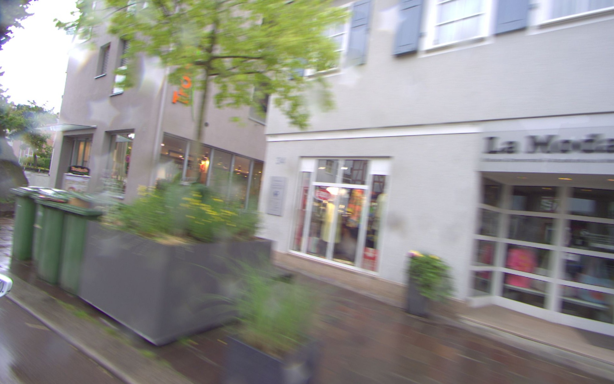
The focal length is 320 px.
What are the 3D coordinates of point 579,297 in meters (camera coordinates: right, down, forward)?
(4.52, 1.55, 5.26)

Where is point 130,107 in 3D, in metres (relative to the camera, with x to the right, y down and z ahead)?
(-6.38, -3.21, 11.32)

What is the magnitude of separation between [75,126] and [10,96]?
187 inches

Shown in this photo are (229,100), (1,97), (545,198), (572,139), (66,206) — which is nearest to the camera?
(229,100)

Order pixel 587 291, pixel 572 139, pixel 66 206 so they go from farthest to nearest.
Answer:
pixel 587 291
pixel 572 139
pixel 66 206

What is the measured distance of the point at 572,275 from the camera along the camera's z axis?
5570 millimetres

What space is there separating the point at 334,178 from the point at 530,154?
5.93m

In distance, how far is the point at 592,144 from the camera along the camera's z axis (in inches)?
160

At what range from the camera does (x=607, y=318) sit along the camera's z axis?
496 cm

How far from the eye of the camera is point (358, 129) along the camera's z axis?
248 inches

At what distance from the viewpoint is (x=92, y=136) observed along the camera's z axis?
14.3 m

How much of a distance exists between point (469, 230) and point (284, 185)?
4.13m

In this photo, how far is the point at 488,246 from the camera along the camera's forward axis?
6295 millimetres

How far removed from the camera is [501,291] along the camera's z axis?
18.6ft

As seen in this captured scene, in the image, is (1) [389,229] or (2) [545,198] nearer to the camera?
(1) [389,229]

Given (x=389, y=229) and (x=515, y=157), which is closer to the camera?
(x=515, y=157)

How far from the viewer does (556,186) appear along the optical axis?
5278mm

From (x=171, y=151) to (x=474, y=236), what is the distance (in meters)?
15.6

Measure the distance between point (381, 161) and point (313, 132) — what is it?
1.77m

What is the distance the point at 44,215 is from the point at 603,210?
48.4ft

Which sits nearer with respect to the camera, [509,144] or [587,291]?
[509,144]

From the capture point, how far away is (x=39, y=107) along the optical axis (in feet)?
152

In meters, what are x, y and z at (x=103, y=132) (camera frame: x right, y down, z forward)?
(-8.19, -2.64, 12.63)
